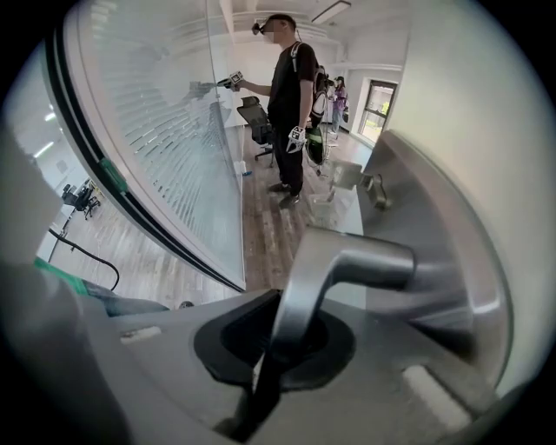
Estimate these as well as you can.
Question: Is it more than 0.8 m from the camera to point <173, 186>?
Answer: no

Question: How far off is point <173, 186> from point <264, 276> in m?
Answer: approximately 0.93 m

Question: what's the gap in depth from point <168, 288> to point <375, 136>
Measure in m.
Answer: approximately 1.98 m

Question: What is the distance between the camera and point <340, 150> in m?
Answer: approximately 2.38 m

Question: Estimate the real-world distance between point <375, 136> and point <259, 204>. Measure in m.
Answer: approximately 3.94 m

Question: What's the camera's distance to point <264, 276> in m?
Answer: approximately 1.06 m

